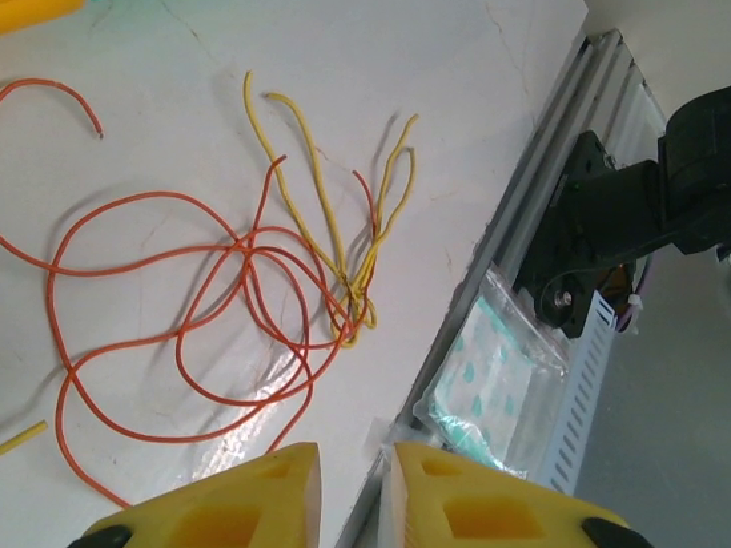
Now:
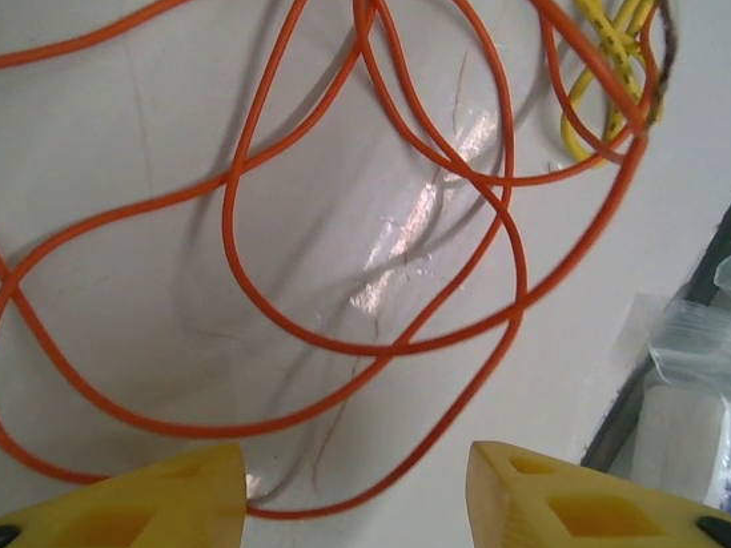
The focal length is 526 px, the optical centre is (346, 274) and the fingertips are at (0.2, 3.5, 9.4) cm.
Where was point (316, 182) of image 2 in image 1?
[217, 340]
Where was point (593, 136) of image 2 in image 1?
[343, 331]
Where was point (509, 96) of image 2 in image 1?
[307, 311]
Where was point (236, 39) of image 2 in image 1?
[188, 274]
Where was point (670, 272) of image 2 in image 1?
[390, 407]
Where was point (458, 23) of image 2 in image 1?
[284, 277]
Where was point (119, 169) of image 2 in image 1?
[127, 324]
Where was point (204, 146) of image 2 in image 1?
[166, 319]
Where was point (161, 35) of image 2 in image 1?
[155, 269]
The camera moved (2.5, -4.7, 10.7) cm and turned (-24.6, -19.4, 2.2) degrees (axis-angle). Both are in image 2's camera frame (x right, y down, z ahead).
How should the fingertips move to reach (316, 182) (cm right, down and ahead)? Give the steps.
Same point in image 1: (217, 340)
Lens distortion: small
Without the rotation = (217, 340) rotated by (24.6, 19.4, -2.2) degrees = (397, 109)
Parallax in x = 397 − 316 = 81 px
Pixels from centre = 397 − 346 = 51 px
Depth = (focal length × move right − pixels from centre × move ahead) / parallax = (526 × 2.5 − 51 × 10.7) / 81 = (1315 − 545.7) / 81 = 769.3 / 81 = 9.5 cm
Right of the camera = (x − centre x) × depth / focal length = (316 − 346) × 9.5 / 526 = -0.5 cm
Down from the camera = (y − centre y) × depth / focal length = (182 − 274) × 9.5 / 526 = -1.7 cm
Offset = (right, down, depth) − fingertips = (-0.5, -1.7, 9.5) − (0.2, 3.5, 9.4) = (-0.7, -5.2, 0.1) cm
Between the fingers? no
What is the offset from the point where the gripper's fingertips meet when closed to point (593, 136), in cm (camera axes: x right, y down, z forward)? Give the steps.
Same point in image 1: (343, 331)
Lens distortion: small
Without the rotation = (343, 331) rotated by (24.6, 19.4, -2.2) degrees = (533, 89)
Parallax in x = 533 − 593 = -60 px
Pixels from centre = 533 − 346 = 187 px
Depth = (focal length × move right − pixels from centre × move ahead) / parallax = (526 × 2.5 − 187 × 10.7) / (-60) = (1315 − 2000.9) / (-60) = -685.9 / (-60) = 11.4 cm
Right of the camera = (x − centre x) × depth / focal length = (593 − 346) × 11.4 / 526 = 5.4 cm
Down from the camera = (y − centre y) × depth / focal length = (136 − 274) × 11.4 / 526 = -3.0 cm
Offset = (right, down, depth) − fingertips = (5.4, -3.0, 11.4) − (0.2, 3.5, 9.4) = (5.2, -6.5, 2.0) cm
Between the fingers? no
